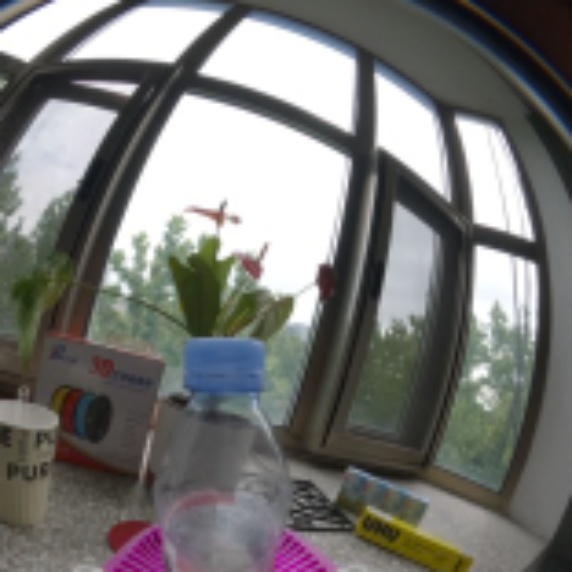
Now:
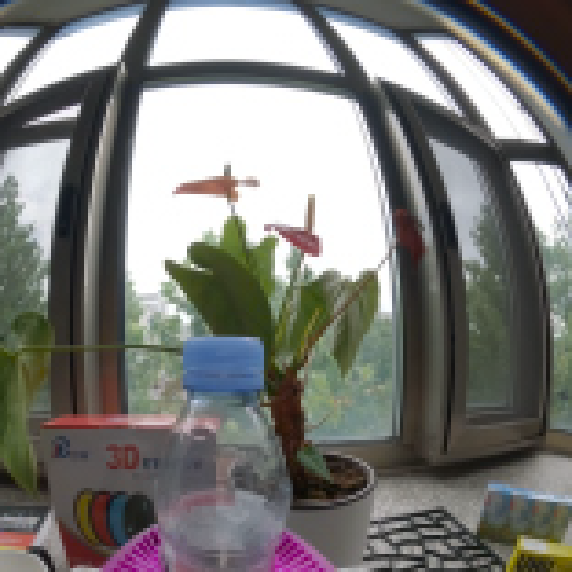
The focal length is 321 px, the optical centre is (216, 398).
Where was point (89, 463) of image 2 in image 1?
[75, 367]
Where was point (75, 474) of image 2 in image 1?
[61, 372]
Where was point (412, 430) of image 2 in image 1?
[300, 425]
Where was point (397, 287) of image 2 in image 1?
[318, 314]
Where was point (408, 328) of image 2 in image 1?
[317, 346]
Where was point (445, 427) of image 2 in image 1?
[327, 426]
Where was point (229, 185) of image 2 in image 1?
[221, 216]
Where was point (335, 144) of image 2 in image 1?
[314, 191]
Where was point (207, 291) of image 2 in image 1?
[187, 280]
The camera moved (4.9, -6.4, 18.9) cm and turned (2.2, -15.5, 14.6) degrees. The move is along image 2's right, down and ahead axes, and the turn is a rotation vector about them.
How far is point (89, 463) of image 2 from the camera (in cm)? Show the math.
Match in image 1: (75, 367)
Lens distortion: too large to triangulate
Estimated depth ≈ 33.9 cm
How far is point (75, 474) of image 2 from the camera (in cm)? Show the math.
Match in image 1: (61, 372)
Lens distortion: too large to triangulate
Estimated depth ≈ 34.3 cm
